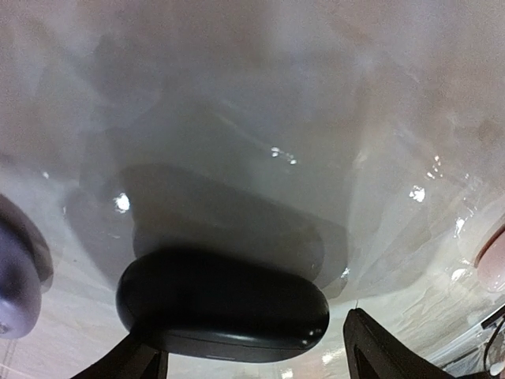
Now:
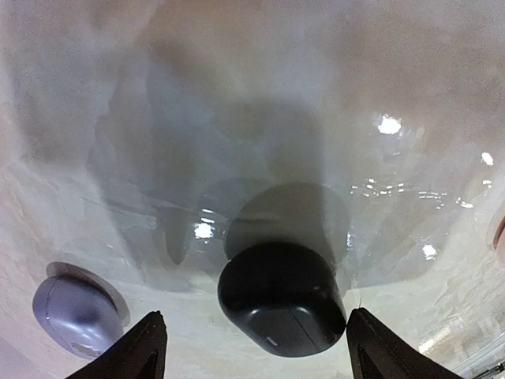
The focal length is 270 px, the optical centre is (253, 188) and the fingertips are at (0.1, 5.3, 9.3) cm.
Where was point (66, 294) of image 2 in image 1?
out of view
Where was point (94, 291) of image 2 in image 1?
[16, 238]
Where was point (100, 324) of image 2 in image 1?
[18, 290]
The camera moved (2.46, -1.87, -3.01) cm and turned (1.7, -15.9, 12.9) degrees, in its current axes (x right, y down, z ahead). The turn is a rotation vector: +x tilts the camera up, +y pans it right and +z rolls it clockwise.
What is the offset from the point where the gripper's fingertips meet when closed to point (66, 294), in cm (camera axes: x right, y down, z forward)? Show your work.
In image 1: out of view, so can't triangulate
Estimated depth ≈ 9.3 cm
Right of the camera ≈ -8.3 cm
Down from the camera ≈ 4.7 cm
Offset = (right, down, depth) - fingertips = (-8.3, 4.7, 9.3) - (0.1, 5.3, 9.3) = (-8.4, -0.6, 0.0) cm
Between the fingers? no
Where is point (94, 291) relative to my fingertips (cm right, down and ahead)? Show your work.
In image 1: (16, 238)
Lens distortion: too large to triangulate
Estimated depth ≈ 10.4 cm
Right of the camera ≈ -7.4 cm
Down from the camera ≈ 4.8 cm
Offset = (right, down, depth) - fingertips = (-7.4, 4.8, 10.4) - (0.1, 5.3, 9.3) = (-7.5, -0.5, 1.1) cm
Between the fingers? no
